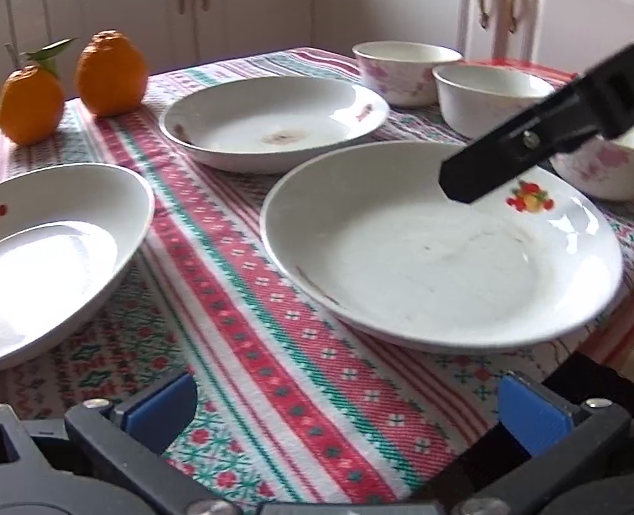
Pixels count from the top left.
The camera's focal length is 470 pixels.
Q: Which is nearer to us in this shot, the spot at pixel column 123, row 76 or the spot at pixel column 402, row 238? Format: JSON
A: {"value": "spot at pixel column 402, row 238"}
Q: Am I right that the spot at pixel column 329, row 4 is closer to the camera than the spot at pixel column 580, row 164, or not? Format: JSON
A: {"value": false}
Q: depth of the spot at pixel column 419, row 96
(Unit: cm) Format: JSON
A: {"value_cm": 42.9}
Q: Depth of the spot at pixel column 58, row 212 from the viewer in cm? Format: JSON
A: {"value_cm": 28.6}
